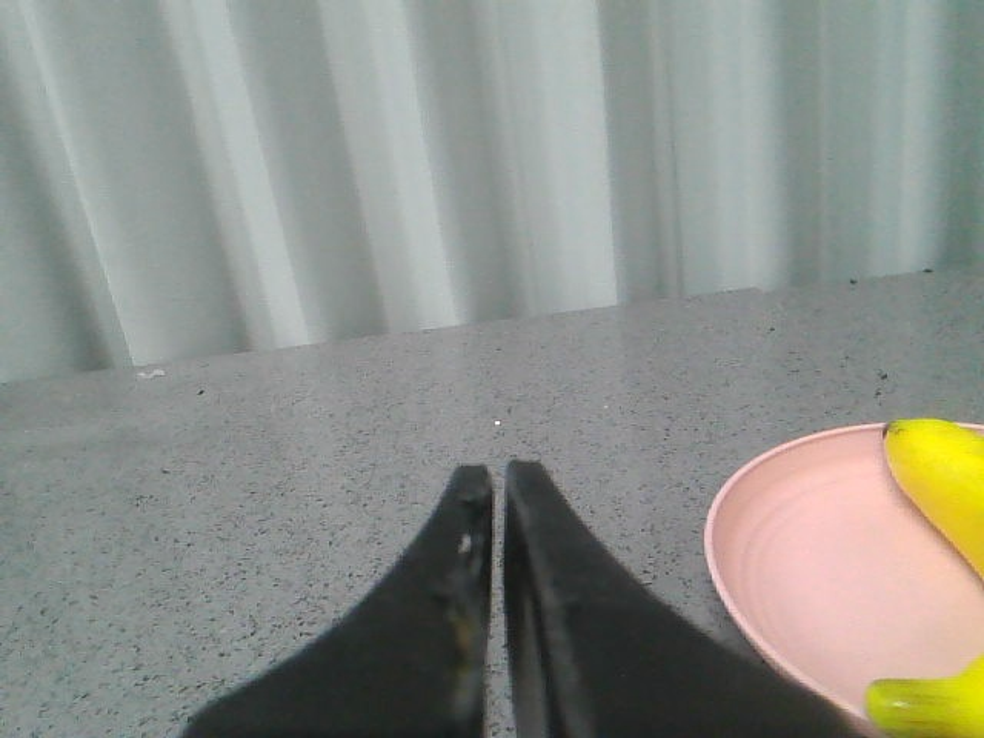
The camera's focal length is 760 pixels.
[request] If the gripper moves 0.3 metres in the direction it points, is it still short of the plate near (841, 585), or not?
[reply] No.
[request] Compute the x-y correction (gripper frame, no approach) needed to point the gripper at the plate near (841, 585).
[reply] Right 14.9 centimetres, then down 13.8 centimetres.
